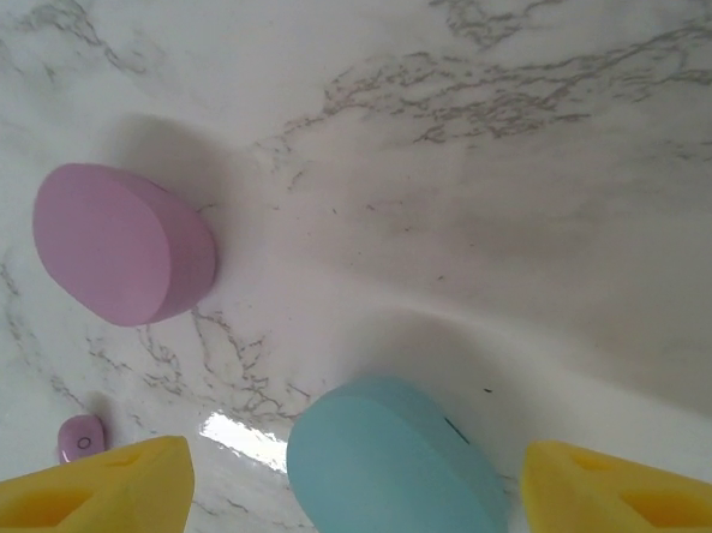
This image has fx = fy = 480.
At what distance from the camera does pixel (333, 271) appear? -> Roughly 136 millimetres from the viewpoint.
If you measured straight from pixel (161, 45) to pixel (16, 492) with a ruler, what would you get? -> Somewhere around 136 millimetres.
What's the range from the camera to the purple bud at (81, 437)? -> It's about 170 millimetres away.
Determine whether the purple case at (120, 243) is located at a distance greater than 54 millimetres from the camera. (Y/N) -> Y
what is distance of pixel (16, 492) to the camera -> Roughly 67 millimetres from the viewpoint.
dist pixel (89, 393) to the teal case at (396, 473)? -> It comes to 135 millimetres.
At what distance from the camera does the teal case at (396, 473) appear? -> I'd say 107 millimetres.
